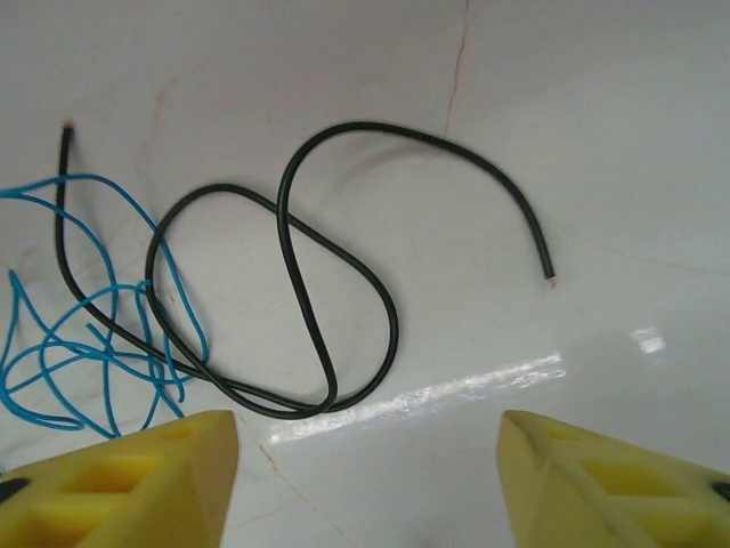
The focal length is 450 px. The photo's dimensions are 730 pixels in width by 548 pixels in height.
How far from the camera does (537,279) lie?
0.484ft

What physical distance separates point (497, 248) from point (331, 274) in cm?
5.8

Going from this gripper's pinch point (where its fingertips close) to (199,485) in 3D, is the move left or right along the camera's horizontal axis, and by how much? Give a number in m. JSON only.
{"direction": "left", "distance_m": 0.029}

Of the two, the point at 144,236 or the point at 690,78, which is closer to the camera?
the point at 690,78

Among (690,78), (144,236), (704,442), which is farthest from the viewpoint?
(144,236)

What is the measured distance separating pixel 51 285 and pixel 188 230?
0.073 m

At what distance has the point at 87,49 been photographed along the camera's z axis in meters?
0.162

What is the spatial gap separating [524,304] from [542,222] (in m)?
0.028

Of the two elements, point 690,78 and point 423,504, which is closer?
point 690,78

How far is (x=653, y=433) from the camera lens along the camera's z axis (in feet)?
0.494

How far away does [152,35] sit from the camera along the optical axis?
0.156 meters

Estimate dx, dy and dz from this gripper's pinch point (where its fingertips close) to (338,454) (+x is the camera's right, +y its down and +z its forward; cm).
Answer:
(-1.1, 3.9, 8.5)

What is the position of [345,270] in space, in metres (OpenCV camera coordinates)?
(-0.006, -0.001, 0.161)

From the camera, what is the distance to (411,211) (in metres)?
0.151

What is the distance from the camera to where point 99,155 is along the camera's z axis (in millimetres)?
171

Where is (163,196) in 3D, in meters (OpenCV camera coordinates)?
(-0.075, -0.029, 0.169)

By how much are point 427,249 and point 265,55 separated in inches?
3.34

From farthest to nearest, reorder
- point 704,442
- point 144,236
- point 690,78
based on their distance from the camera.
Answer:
1. point 144,236
2. point 704,442
3. point 690,78

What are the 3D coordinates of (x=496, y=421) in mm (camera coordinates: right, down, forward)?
(48, 53, 162)

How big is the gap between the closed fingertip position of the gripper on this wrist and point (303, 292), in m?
0.070

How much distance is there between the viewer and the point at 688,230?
0.442 ft

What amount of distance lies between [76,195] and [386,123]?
0.415 ft

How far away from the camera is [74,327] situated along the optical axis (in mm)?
192

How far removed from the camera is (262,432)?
7.24 inches

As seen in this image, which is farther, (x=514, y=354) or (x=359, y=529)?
(x=359, y=529)

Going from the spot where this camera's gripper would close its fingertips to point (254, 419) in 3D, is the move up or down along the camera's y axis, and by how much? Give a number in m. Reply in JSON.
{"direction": "down", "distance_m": 0.026}
